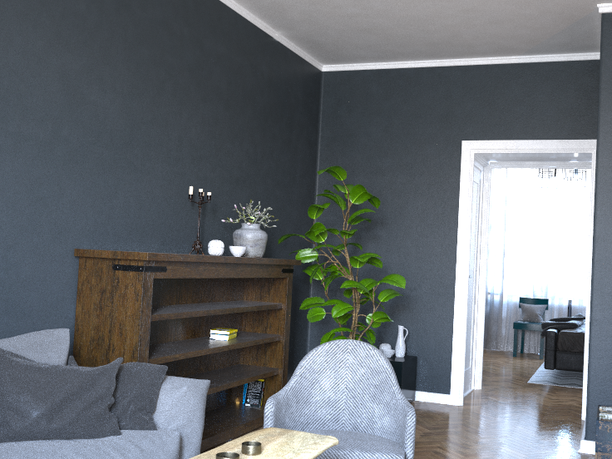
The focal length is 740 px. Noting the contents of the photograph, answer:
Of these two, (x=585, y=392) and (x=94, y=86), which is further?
(x=585, y=392)

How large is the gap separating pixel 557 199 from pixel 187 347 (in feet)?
24.1

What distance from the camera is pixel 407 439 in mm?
3060

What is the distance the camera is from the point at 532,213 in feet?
34.3

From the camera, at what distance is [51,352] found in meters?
3.28

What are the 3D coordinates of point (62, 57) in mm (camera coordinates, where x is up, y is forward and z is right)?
(866, 3784, -1224)

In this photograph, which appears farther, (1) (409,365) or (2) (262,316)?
(1) (409,365)

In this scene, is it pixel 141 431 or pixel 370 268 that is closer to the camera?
pixel 141 431

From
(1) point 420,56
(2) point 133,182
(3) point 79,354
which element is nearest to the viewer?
(3) point 79,354

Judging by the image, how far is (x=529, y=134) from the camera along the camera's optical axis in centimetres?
616

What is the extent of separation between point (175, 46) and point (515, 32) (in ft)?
8.56

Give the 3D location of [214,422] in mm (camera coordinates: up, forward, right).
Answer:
(-1252, 4804, -592)

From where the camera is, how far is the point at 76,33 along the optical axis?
12.7ft

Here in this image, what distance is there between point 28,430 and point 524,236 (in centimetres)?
875

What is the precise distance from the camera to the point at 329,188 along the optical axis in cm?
684

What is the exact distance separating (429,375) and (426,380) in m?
0.05

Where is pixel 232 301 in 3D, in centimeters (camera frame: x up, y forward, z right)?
(-52, 536, -53)

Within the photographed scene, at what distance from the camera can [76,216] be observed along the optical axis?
3.91 m

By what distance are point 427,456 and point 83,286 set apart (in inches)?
90.5

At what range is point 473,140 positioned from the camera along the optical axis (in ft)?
20.7

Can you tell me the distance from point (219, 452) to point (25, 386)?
1.06 m

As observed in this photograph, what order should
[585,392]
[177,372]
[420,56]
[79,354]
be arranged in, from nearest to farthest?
[79,354], [177,372], [585,392], [420,56]

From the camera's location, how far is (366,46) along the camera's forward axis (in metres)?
6.24
